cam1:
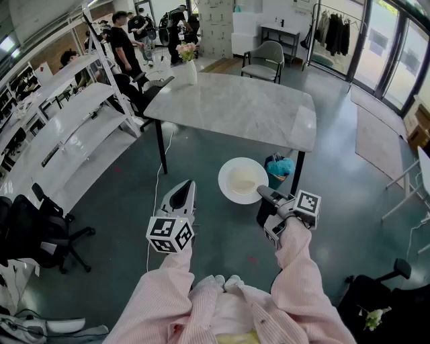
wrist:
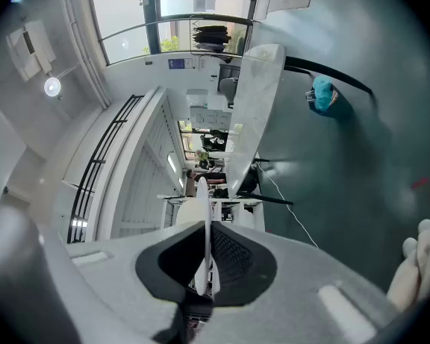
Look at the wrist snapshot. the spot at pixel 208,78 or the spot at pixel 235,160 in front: The spot at pixel 235,160
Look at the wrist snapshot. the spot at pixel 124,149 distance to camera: 6 feet
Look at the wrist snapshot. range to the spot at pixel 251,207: 8 feet
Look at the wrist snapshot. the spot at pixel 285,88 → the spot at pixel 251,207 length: 8 feet
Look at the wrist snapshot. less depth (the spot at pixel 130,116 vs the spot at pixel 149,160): The spot at pixel 130,116
